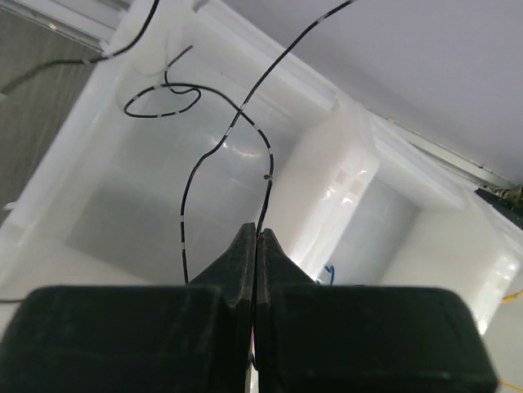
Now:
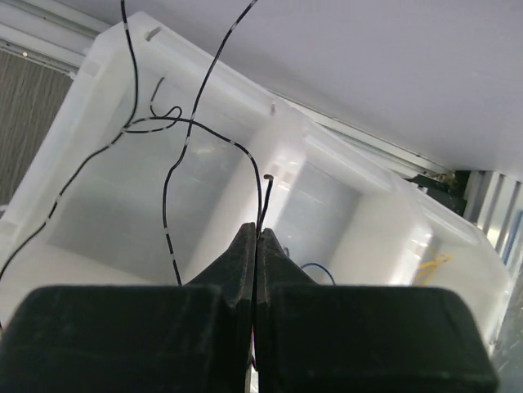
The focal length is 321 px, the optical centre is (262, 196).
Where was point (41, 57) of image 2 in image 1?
[70, 31]
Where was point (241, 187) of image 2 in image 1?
[291, 194]
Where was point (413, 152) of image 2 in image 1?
[475, 163]
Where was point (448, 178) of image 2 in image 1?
[512, 195]
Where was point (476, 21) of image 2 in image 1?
out of view
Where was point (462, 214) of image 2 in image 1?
out of view
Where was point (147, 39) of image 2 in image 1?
[194, 10]
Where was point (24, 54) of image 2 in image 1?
[52, 26]
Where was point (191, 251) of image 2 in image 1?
hidden
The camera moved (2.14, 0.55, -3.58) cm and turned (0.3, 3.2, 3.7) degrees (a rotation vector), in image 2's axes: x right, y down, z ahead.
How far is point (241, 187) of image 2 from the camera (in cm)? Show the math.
Match in image 1: (291, 194)
Lens distortion: small
Corrected for the turn = (291, 194) rotated by (-0.3, -3.2, -3.7) degrees = (273, 194)
Parallax in x = 273 - 241 = 32 px
Pixels from centre = 273 - 262 = 11 px
Depth = (focal length * move right - pixels from centre * move ahead) / parallax = (321 * 2.14 - 11 * (-3.58)) / 32 = (686.94 - (-39.38)) / 32 = 726.32 / 32 = 22.7 cm
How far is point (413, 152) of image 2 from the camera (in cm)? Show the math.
Match in image 1: (475, 163)
Lens distortion: small
Corrected for the turn = (475, 163) rotated by (-0.3, -3.2, -3.7) degrees = (448, 153)
Parallax in x = 448 - 413 = 35 px
Pixels from centre = 448 - 262 = 186 px
Depth = (focal length * move right - pixels from centre * move ahead) / parallax = (321 * 2.14 - 186 * (-3.58)) / 35 = (686.94 - (-665.88)) / 35 = 1352.82 / 35 = 38.7 cm
